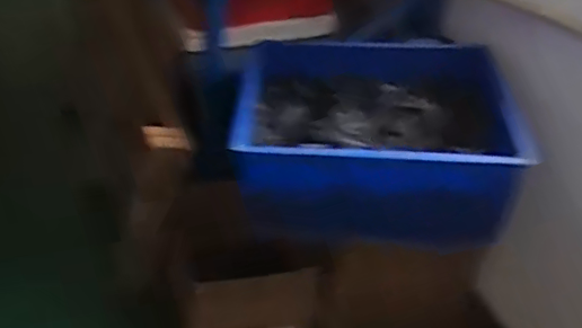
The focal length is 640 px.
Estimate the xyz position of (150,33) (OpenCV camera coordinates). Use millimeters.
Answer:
(-373, -348, 1663)

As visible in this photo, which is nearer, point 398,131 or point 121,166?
point 398,131

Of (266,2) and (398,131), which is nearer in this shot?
(398,131)

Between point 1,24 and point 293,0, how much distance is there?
79.2 centimetres

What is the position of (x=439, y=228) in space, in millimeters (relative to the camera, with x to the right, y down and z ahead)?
(291, 127, 1283)

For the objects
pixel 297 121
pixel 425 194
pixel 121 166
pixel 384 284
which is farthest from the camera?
pixel 121 166

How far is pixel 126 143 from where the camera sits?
6.300 feet

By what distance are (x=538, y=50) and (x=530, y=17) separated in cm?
7.9

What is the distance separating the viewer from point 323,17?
1.59m

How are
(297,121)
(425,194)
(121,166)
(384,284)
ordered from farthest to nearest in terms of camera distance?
(121,166), (384,284), (297,121), (425,194)

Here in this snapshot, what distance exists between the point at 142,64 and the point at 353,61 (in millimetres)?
622

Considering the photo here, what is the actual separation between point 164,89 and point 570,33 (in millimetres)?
1046

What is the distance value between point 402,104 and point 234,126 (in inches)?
14.42

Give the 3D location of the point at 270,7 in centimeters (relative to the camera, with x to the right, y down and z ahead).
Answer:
(-5.1, -37.9, 153.5)

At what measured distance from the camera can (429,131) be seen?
4.555 ft

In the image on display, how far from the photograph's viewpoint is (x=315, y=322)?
4.965 ft

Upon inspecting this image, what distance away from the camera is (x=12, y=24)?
165.2cm

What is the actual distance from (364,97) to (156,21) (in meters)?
0.60

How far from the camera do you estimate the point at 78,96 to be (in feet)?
5.88

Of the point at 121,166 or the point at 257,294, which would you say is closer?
the point at 257,294

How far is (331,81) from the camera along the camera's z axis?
60.30 inches

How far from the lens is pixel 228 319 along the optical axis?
4.982 ft

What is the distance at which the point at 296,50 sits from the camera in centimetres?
145.6
